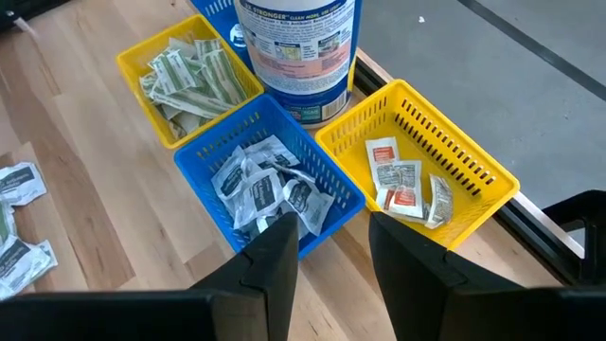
How much lateral travel brings the tool tip in line with the yellow bin at pixel 396,114 (centimeters)? Round it. Looks like 9cm to the right.
How far am I from the slotted blue bin at pixel 261,119, measured at the fingertips (centimeters)? Round it. approx 24cm
What's the approach distance from the fingertips to the yellow bin at pixel 396,114 (centimeters)? Round it. Looks like 24cm.
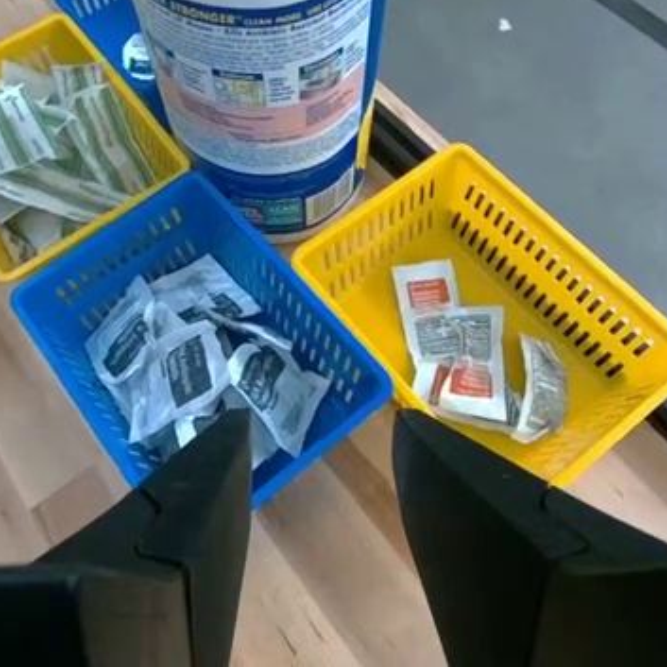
How much lateral travel brings the tool tip in line with the yellow bin at pixel 53,44 (centimeters)? Round it. Looks like 14cm to the left.
How far am I from the slotted blue bin at pixel 188,223, measured at the fingertips (centimeters)? Round it. approx 24cm
What's the approach distance from the fingertips to the yellow bin at pixel 53,44 (centimeters)? Round it. Looks like 31cm.
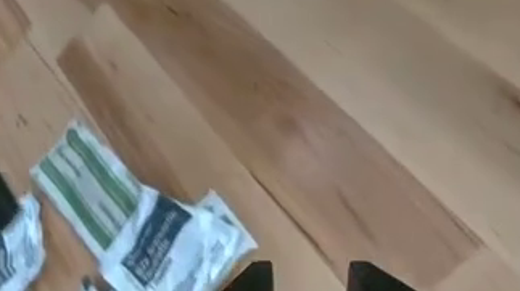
How much lateral travel brings the tool tip in line with the small packet at pixel 166,261 (centimeters)? Round it. Looks like 5cm to the left.
How far am I from the green-and-white strip packet at pixel 87,182, measured at the fingertips (centimeters)? Round it. approx 18cm
What's the approach distance from the fingertips to the small packet at pixel 166,261 (centimeters)? Round it. Looks like 10cm.
